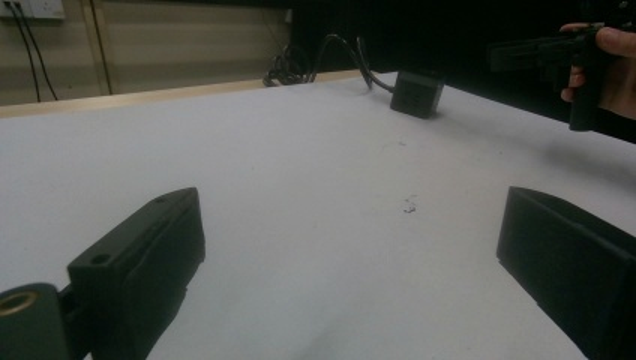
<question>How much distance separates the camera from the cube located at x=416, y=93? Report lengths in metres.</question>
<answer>The depth is 0.451m.</answer>
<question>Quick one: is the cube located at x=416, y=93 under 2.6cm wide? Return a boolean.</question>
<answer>false</answer>
